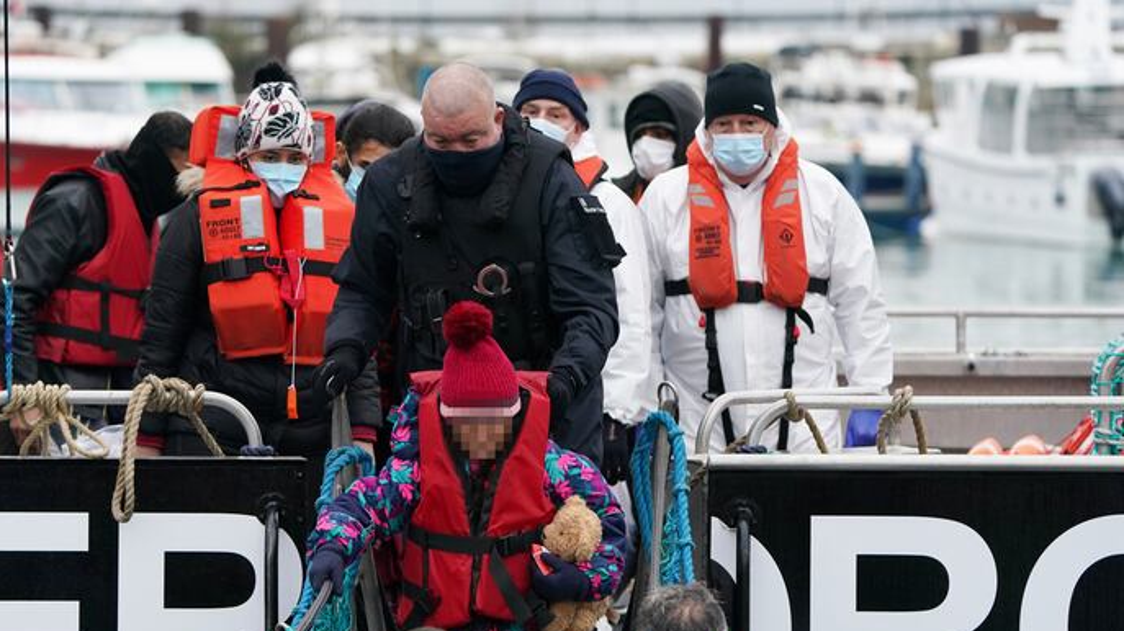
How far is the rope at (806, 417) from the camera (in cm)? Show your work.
Opposite edges: (784, 396), (828, 451)
Real span ≈ 21.0 cm
Span in the image = √((828 − 784)² + (451 − 396)²) = 70 px
Focal length ≈ 4720 px
Distance from the camera = focal length × real span / span in the image = 4720 × 21.0 / 70 = 1416.0 cm
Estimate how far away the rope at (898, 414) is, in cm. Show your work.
Opposite edges: (910, 386), (881, 454)
Real span ≈ 22.0 cm
Span in the image = √((910 − 881)² + (454 − 386)²) = 74 px
Distance from the camera = focal length × real span / span in the image = 4720 × 22.0 / 74 = 1403.2 cm
